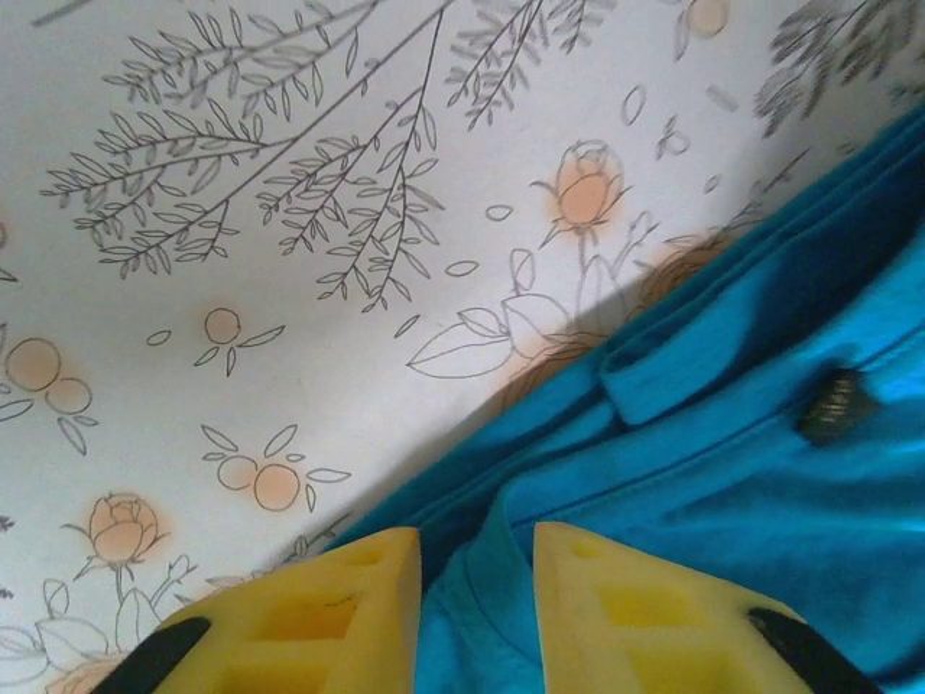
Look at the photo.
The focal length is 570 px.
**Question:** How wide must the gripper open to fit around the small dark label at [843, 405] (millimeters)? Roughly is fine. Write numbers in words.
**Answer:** Sixteen millimetres

